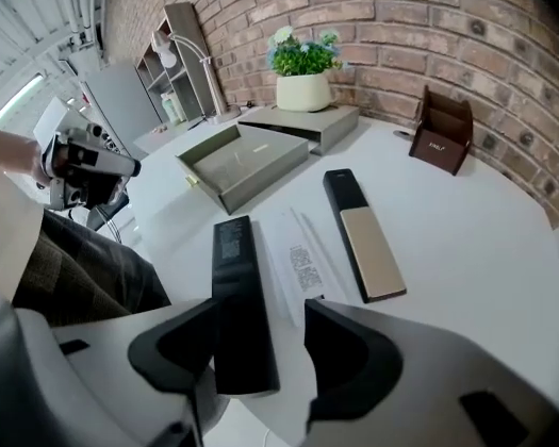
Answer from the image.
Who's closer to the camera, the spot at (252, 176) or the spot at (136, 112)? The spot at (252, 176)
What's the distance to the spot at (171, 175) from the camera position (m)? About 0.338 m
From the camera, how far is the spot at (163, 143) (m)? About 0.626 m
